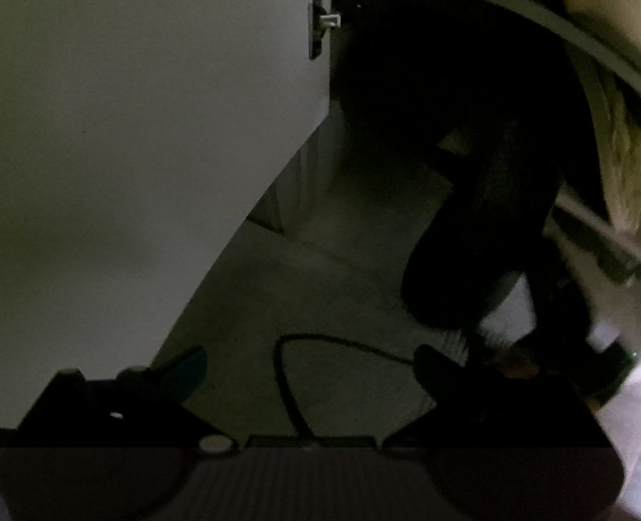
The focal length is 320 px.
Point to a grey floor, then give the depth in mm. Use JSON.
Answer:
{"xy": [315, 281], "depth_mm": 427}

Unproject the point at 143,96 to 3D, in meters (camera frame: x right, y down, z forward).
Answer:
(-0.088, -0.084, 0.130)

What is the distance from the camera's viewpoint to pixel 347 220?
1.546 ft

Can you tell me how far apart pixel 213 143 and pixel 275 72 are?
7.8cm

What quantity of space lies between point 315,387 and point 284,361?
0.05m

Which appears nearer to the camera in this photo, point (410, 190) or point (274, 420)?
point (274, 420)

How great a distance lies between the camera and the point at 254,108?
22.1 cm

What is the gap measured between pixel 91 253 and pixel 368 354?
12.95 inches

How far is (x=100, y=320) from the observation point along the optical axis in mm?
168

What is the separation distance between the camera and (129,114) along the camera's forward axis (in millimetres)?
129

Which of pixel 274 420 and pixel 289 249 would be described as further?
pixel 289 249

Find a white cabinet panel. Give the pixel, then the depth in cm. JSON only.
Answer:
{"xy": [142, 159], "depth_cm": 15.1}

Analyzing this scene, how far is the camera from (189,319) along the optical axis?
0.39m

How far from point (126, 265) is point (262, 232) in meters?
0.28

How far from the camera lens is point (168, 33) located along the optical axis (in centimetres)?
11.9

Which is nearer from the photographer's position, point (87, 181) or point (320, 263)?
point (87, 181)

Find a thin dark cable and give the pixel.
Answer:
(281, 376)

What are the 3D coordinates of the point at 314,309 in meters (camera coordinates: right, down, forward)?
(-0.007, 0.062, 0.410)

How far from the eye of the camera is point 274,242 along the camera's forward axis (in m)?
0.45

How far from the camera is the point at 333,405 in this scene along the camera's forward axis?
0.36 metres
